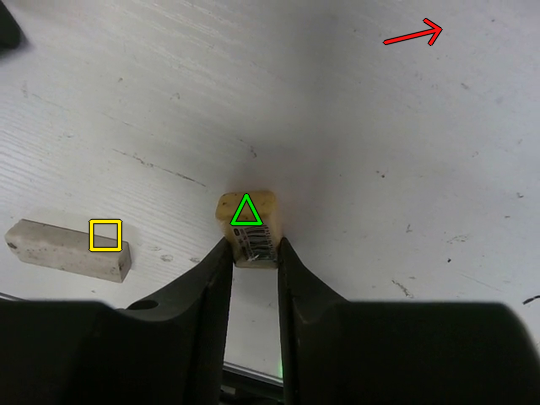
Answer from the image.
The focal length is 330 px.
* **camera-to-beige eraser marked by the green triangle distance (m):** 0.124
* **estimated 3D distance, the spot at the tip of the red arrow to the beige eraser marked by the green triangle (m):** 0.081
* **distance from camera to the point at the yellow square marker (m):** 0.161
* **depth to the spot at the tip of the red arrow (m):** 0.086
